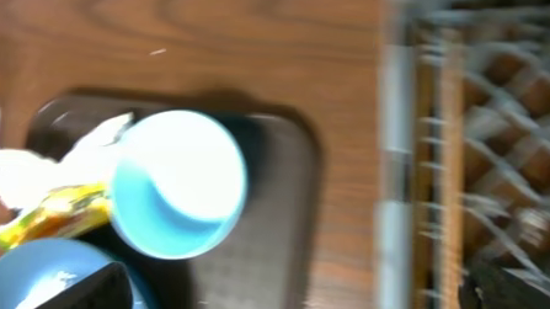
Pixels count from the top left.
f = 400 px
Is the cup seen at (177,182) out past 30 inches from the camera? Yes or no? No.
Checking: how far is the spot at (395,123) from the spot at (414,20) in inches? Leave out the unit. 4.9
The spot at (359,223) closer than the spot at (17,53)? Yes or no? Yes.
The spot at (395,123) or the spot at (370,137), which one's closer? spot at (395,123)
